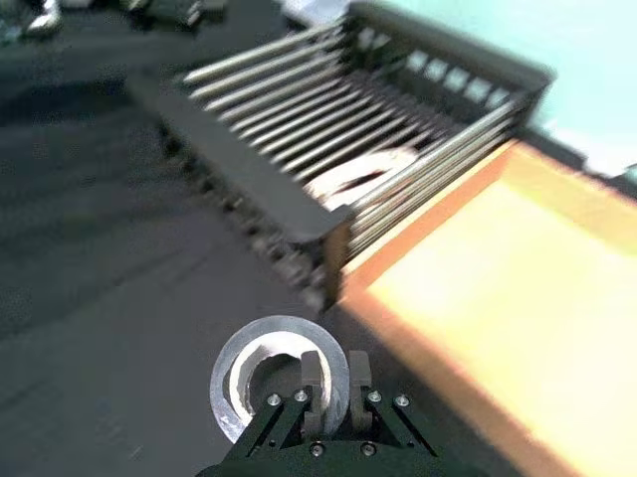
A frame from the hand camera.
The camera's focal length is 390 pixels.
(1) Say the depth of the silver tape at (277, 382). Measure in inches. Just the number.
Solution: 9.2
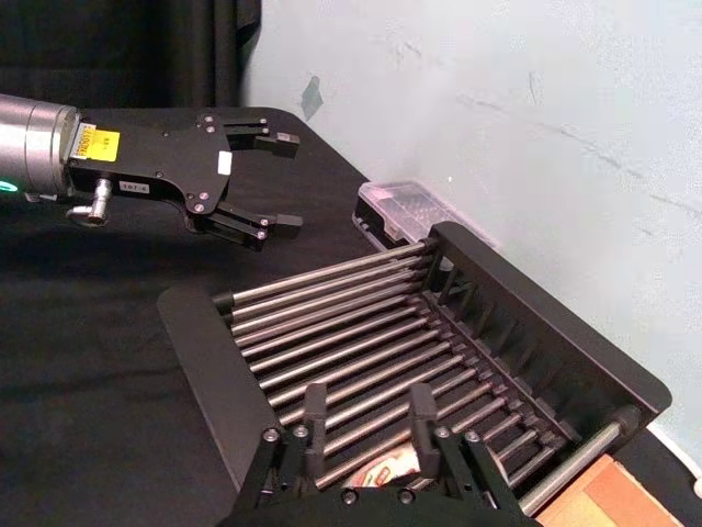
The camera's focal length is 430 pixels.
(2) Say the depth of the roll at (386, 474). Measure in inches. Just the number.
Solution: 10.4
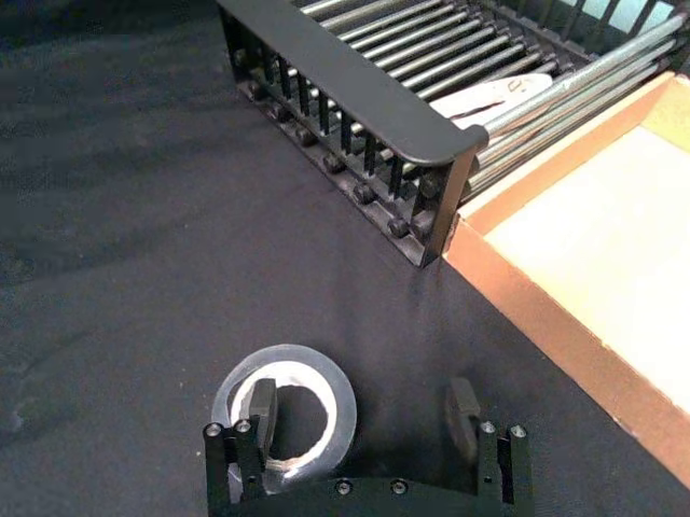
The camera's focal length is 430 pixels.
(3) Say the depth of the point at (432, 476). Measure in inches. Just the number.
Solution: 7.0
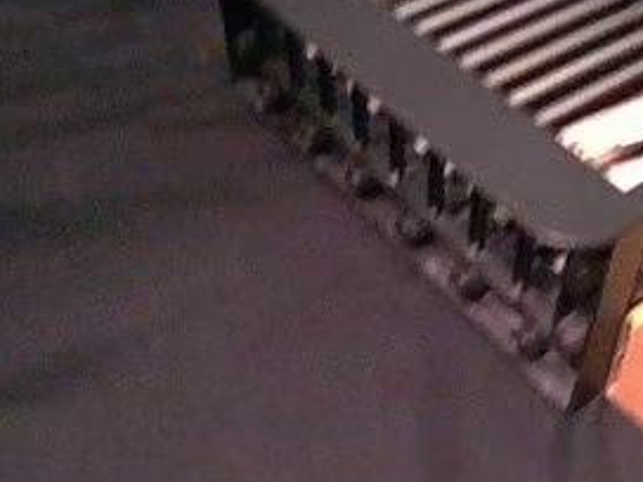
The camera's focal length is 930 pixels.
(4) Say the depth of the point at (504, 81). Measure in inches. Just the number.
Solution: 15.6
